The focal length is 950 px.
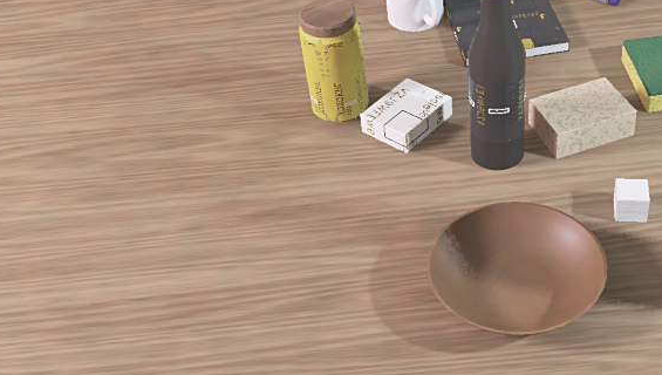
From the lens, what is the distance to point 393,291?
93.8 cm

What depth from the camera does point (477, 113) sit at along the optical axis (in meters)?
1.007

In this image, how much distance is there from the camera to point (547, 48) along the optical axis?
3.909ft

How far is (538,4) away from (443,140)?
0.288m

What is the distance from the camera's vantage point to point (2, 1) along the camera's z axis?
4.780ft

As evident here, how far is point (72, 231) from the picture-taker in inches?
41.77

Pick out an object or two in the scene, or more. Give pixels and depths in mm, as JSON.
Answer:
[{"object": "bottle", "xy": [497, 77], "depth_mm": 963}, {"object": "cube", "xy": [630, 199], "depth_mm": 945}, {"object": "jar", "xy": [334, 59], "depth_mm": 1077}]

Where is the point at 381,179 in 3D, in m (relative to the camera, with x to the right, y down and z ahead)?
(0.056, -0.008, 1.060)

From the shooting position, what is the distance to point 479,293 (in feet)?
3.007

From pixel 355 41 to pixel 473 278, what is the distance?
0.315 metres

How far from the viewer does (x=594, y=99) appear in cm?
106.2

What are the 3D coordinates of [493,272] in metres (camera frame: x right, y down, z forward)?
(0.161, 0.084, 0.934)

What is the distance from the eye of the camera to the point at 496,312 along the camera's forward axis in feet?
2.943
